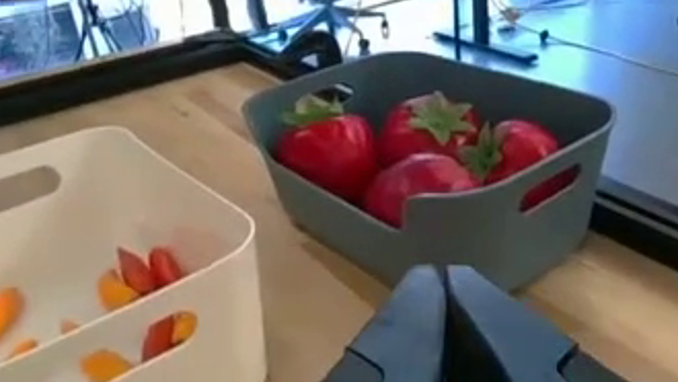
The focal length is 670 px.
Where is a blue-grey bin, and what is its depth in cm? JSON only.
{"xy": [469, 228], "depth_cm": 30.2}
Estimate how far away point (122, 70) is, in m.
0.74
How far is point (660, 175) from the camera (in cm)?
226.8
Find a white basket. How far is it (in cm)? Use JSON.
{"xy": [118, 198], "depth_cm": 40.5}
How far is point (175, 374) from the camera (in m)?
0.26
